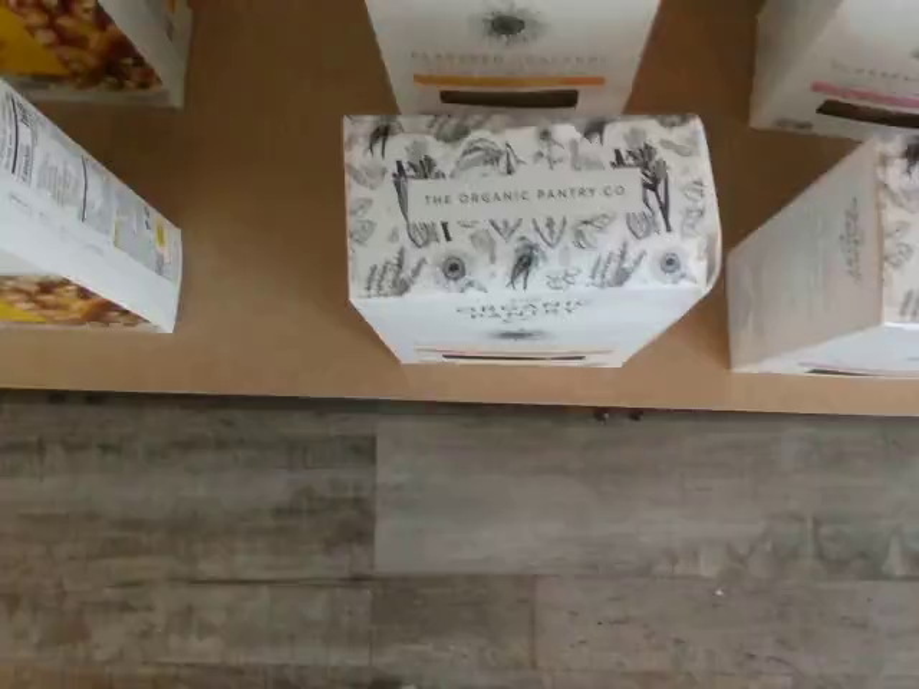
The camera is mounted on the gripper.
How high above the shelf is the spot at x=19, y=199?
It's 166 millimetres up.
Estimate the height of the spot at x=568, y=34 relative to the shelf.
Its height is 109 millimetres.
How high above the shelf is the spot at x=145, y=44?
It's 58 millimetres up.
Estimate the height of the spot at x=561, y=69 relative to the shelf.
Its height is 76 millimetres.
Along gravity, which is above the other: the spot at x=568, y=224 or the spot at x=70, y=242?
It's the spot at x=568, y=224.
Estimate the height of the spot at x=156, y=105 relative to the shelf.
It's 0 millimetres up.
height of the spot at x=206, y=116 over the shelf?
Its height is 0 millimetres.
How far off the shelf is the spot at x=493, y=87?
Its height is 56 millimetres.
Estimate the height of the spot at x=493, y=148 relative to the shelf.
Its height is 188 millimetres.
